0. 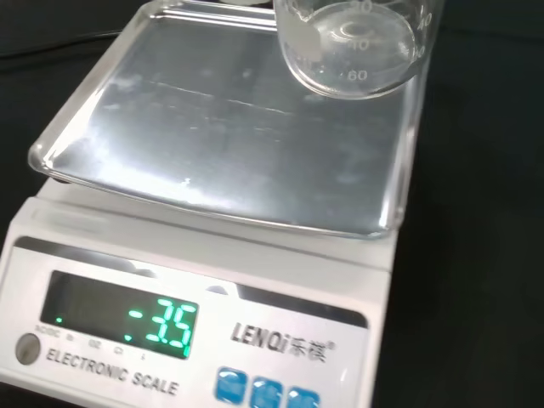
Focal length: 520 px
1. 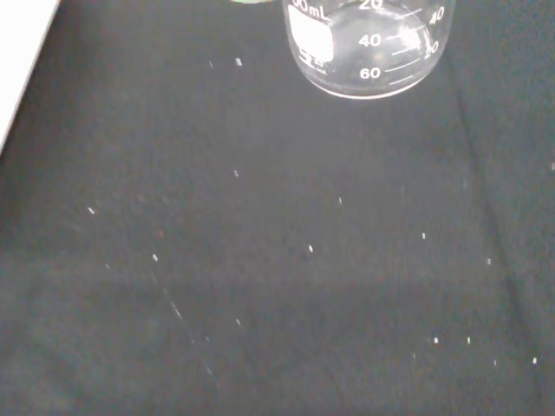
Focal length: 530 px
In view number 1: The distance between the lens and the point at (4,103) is 28.8 centimeters.
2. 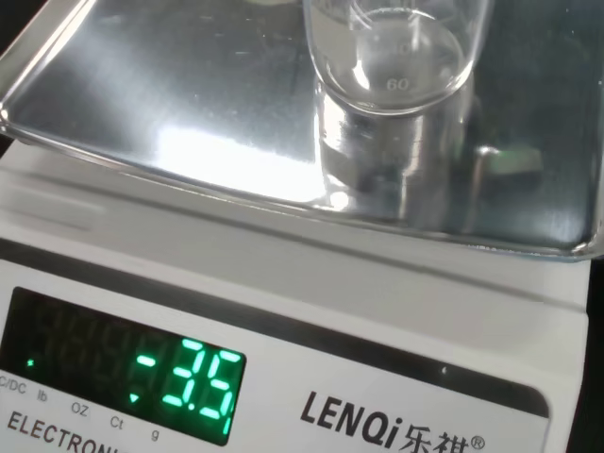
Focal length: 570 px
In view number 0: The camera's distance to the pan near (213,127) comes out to 28.1 centimeters.
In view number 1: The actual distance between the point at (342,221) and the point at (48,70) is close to 20.6 centimeters.
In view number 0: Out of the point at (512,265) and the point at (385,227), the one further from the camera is the point at (512,265).
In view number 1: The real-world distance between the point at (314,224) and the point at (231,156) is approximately 6.3 centimeters.
